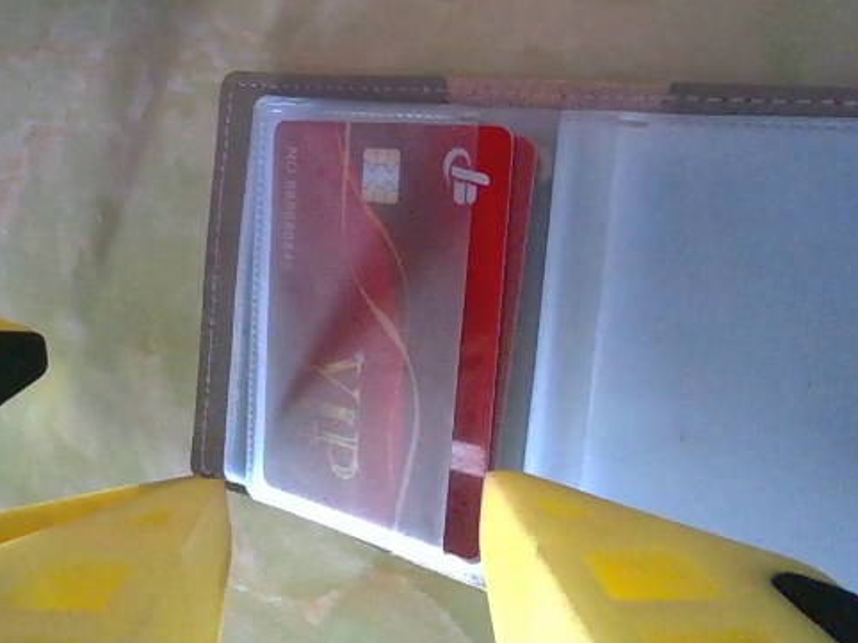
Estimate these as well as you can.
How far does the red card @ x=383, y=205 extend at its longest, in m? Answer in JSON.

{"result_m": 0.085}

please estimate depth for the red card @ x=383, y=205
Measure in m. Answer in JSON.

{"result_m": 0.141}

